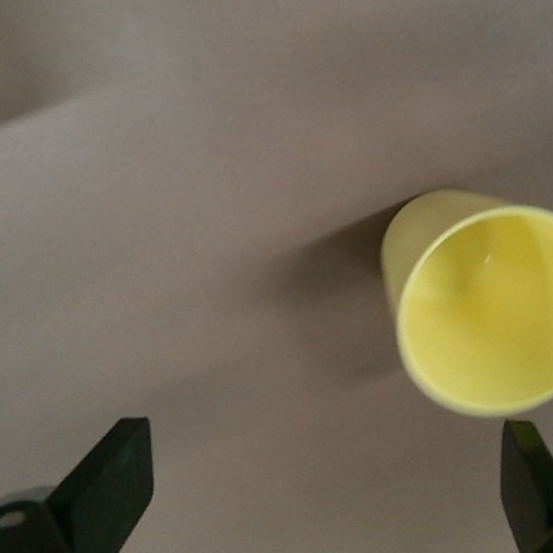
Tool tip moves 24 centimetres along its heading. Still short of the yellow cup at [498, 284] afterwards? Reply YES or NO.

NO

I need to line up with the yellow cup at [498, 284]. How far sideways (cm)? Round it. Write numbers in words.

Right seven centimetres

Up or down in the image to point at the yellow cup at [498, 284]?

Up

